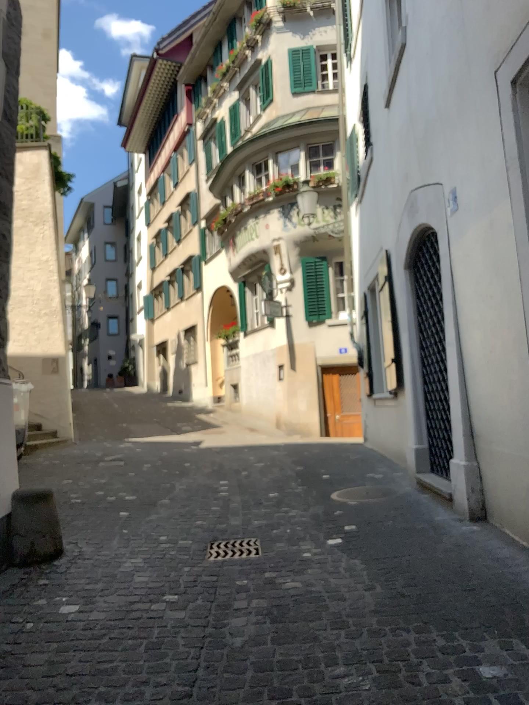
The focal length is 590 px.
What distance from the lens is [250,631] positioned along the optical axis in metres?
2.80

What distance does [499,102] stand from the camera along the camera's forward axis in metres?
3.45

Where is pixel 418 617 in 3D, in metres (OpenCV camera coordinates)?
(0.72, 1.26, 2.81)

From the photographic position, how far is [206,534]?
4.49 m

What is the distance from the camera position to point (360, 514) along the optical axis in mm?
4824

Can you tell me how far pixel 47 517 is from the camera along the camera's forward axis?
4.07m

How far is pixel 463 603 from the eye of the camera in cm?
292

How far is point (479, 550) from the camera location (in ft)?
12.1

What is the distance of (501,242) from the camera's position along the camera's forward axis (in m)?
3.56

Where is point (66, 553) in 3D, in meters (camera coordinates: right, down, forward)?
(-1.37, 1.39, 4.08)

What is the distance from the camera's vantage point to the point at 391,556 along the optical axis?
12.2ft

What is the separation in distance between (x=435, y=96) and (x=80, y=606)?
14.4 feet

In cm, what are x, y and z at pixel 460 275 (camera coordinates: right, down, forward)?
(142, -55, 433)

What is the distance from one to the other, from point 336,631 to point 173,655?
2.43ft

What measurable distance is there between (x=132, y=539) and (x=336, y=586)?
1.77m
